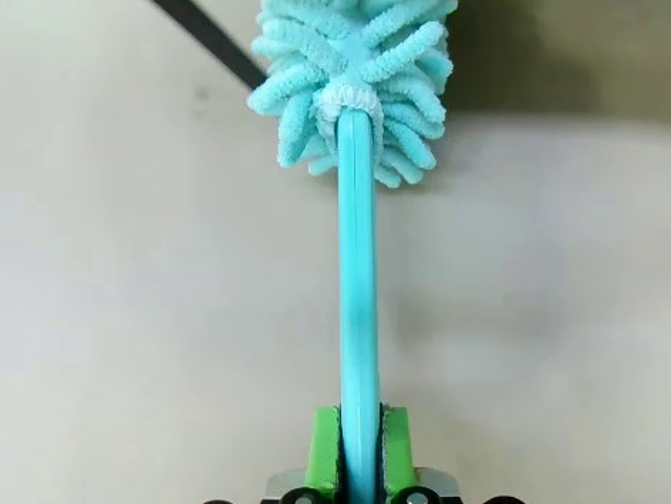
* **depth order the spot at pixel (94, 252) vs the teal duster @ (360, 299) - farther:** the spot at pixel (94, 252)
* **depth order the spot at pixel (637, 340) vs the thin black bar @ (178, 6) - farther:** the spot at pixel (637, 340)
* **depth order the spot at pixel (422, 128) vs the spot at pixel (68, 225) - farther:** the spot at pixel (68, 225)
